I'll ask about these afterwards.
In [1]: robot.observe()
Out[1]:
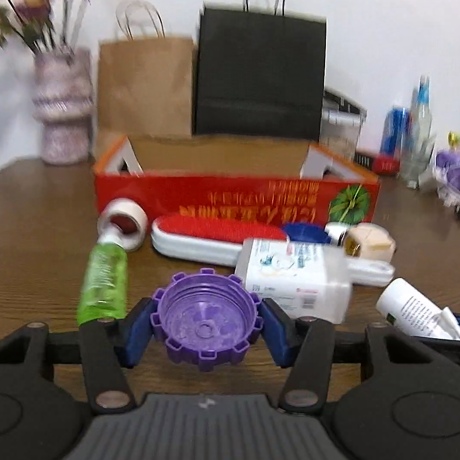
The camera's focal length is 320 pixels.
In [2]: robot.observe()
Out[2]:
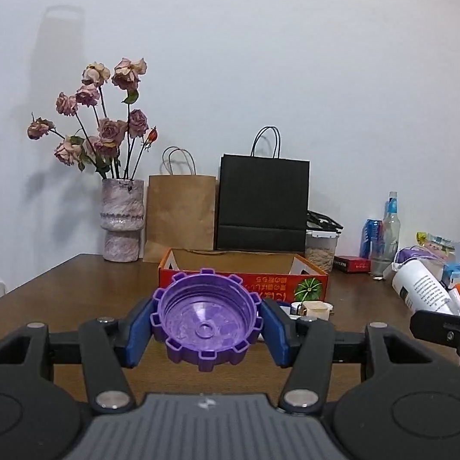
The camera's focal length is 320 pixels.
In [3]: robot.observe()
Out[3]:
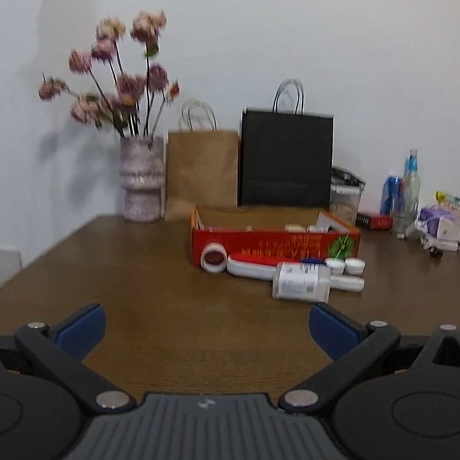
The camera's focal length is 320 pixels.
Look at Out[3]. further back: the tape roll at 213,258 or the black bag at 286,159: black bag
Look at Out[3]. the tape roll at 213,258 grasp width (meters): 0.047
